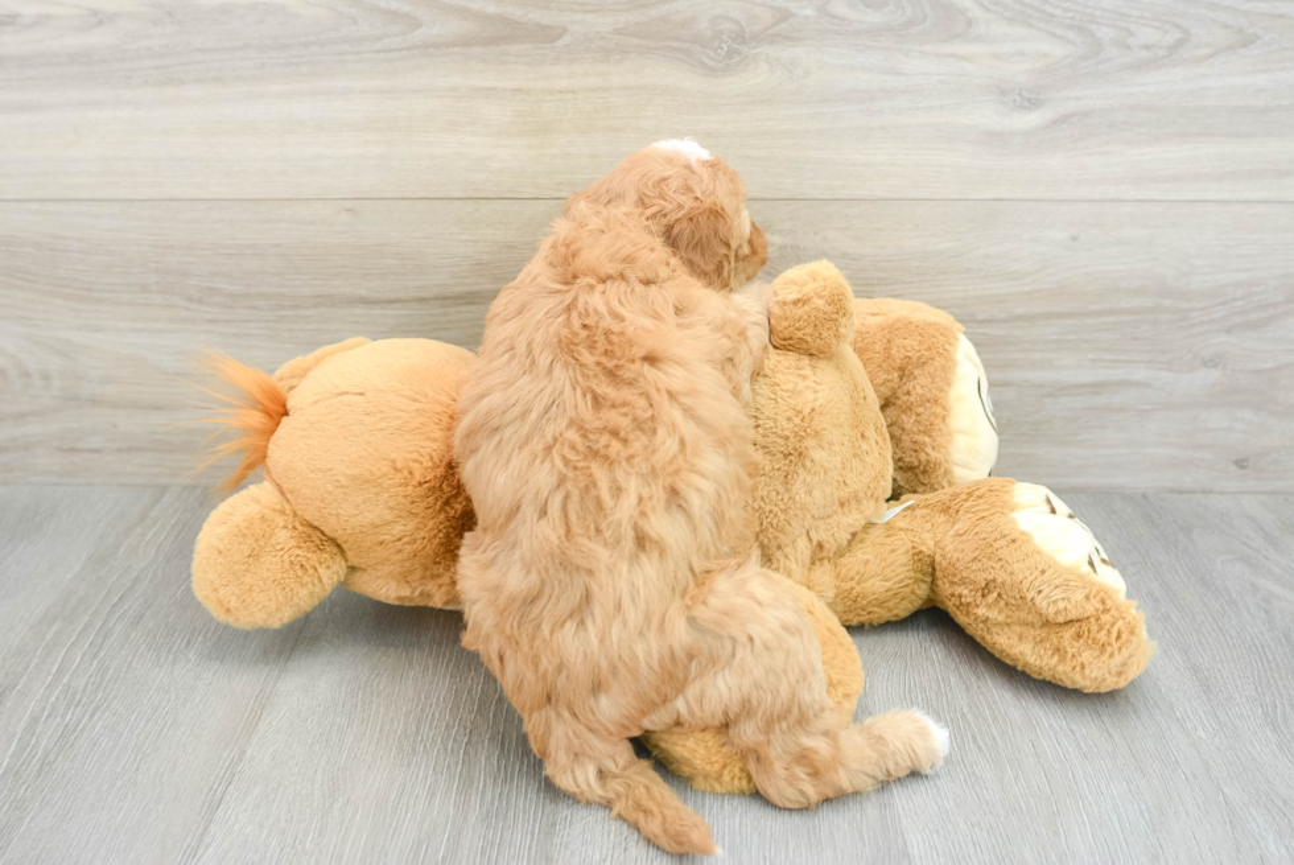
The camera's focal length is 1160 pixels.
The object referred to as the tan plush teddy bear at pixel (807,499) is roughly 43.0 centimeters long.
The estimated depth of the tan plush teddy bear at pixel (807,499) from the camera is 56.6 centimeters.
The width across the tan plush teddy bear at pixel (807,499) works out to 25.1 centimeters.
